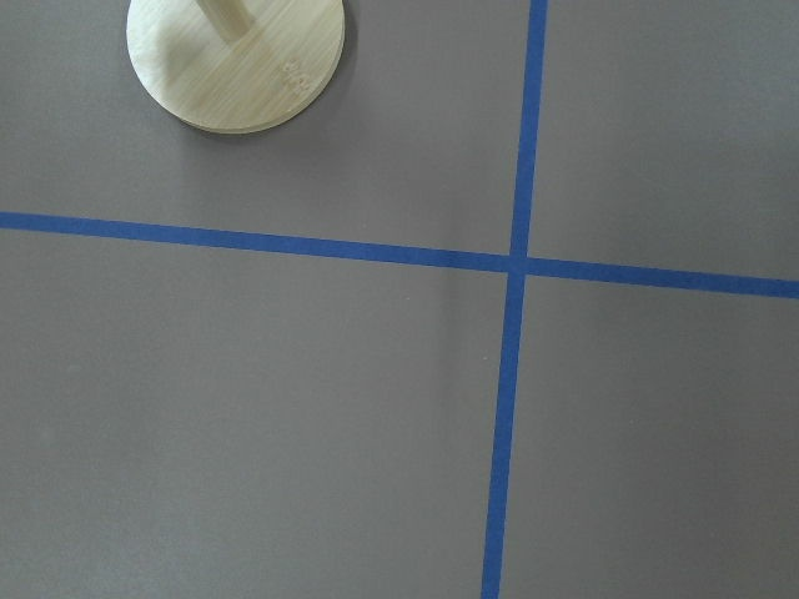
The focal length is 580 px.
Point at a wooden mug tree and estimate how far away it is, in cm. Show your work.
Position in the image: (231, 65)
Edges: (134, 66), (335, 66)
Size in pixels = 335 - 134 = 201 px
Actual size ~ 12.1 cm
Distance from the camera = focal length * actual size / size in pixels = 580 * 12.1 / 201 = 34.9 cm
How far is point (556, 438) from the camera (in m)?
0.326
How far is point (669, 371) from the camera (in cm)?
32.5
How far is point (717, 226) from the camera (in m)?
0.328
